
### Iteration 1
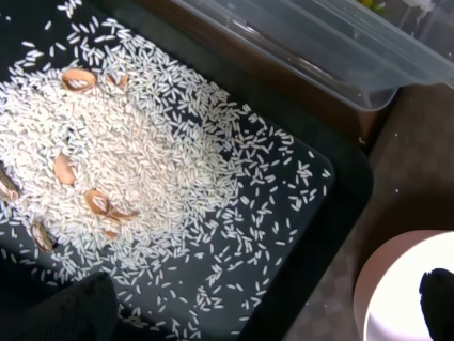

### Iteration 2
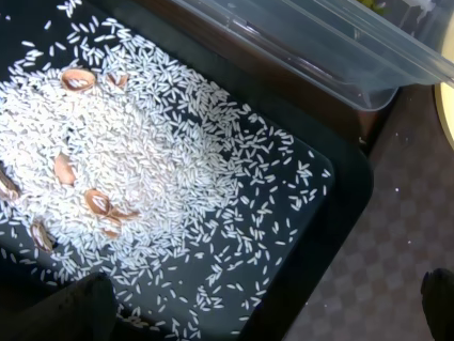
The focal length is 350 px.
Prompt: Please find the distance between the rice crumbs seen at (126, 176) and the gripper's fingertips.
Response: ~6.2 inches.

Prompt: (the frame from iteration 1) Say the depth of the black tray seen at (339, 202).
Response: ~9.3 inches.

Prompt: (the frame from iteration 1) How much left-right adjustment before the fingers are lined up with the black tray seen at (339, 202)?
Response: Right: 2.0 inches.

